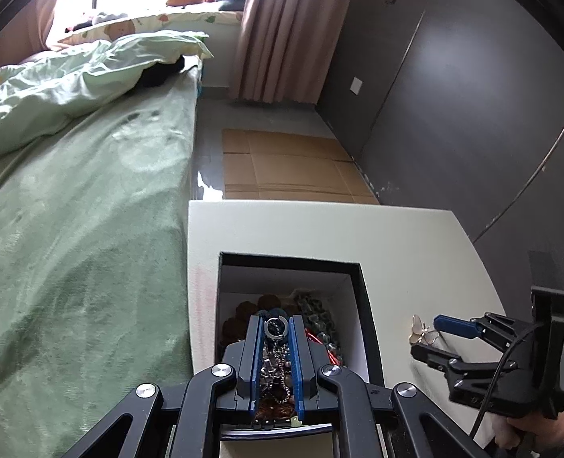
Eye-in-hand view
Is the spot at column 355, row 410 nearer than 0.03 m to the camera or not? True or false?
False
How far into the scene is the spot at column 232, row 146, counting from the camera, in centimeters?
It's about 113.6 cm away.
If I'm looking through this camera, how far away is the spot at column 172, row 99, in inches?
Its depth is about 17.7 in.
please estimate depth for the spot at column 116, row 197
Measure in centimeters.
Maybe 24.0 cm.
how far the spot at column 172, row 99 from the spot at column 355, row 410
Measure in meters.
That's roughly 0.581 m.
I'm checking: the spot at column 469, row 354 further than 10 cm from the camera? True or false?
True
